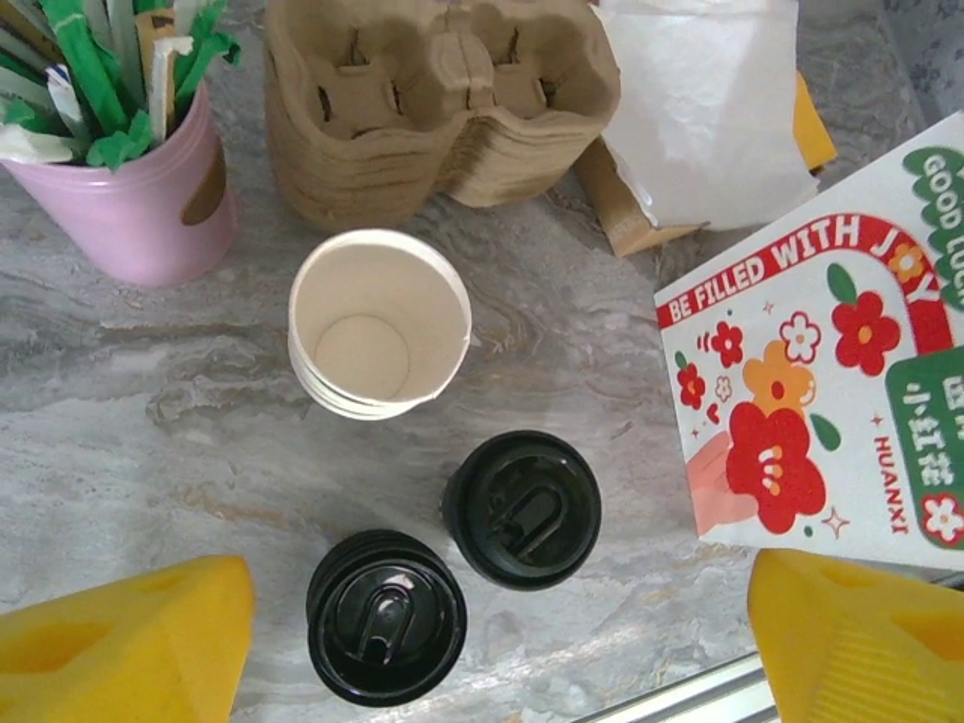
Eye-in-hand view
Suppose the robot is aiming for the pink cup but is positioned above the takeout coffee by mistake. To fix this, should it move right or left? Left.
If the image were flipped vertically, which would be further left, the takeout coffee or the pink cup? The pink cup.
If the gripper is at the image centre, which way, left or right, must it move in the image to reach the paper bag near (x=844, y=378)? Right.
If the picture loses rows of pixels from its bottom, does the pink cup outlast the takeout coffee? Yes.
